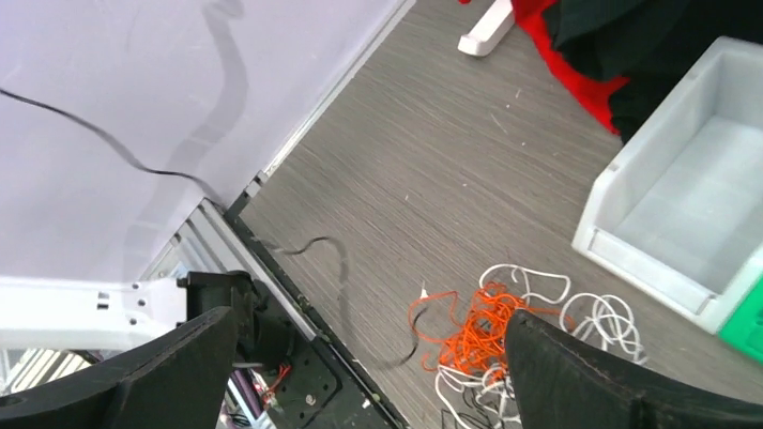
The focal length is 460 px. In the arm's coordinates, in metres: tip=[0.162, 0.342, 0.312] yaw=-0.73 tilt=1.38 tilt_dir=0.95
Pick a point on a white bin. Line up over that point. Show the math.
White bin: at (714, 186)
Where the gripper would land: (546, 426)
Offset right in the picture ≈ 0.166 m
Offset up in the picture ≈ 0.175 m
Picture right, in the arm's axes = (cos(yaw), sin(yaw)) = (cos(-0.73), sin(-0.73)) = (0.745, -0.667)
Picture up, in the arm's axes = (-sin(yaw), cos(yaw)) = (0.667, 0.745)
Move = offset right · picture right + offset up · picture up = 0.166 · (0.745, -0.667) + 0.175 · (0.667, 0.745) = (0.240, 0.020) m
Target = tip + move = (0.162, 0.342) + (0.240, 0.020) = (0.402, 0.362) m
Length of the move = √(0.240² + 0.020²) = 0.241 m
Lined up before the move (within 0.02 m)? 0.241 ≥ 0.02, so no
